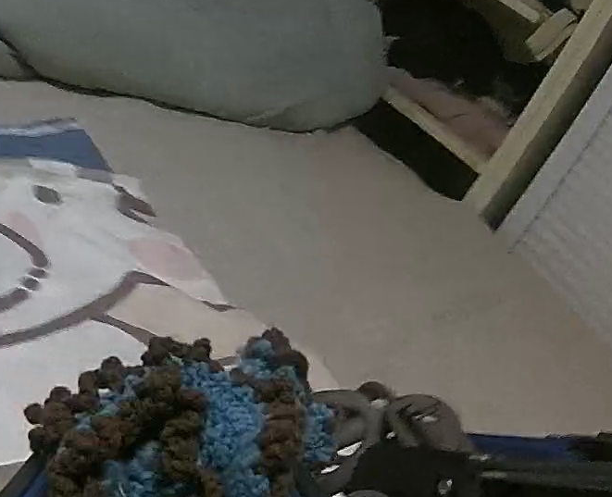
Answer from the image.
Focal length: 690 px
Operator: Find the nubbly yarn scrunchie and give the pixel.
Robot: (181,489)
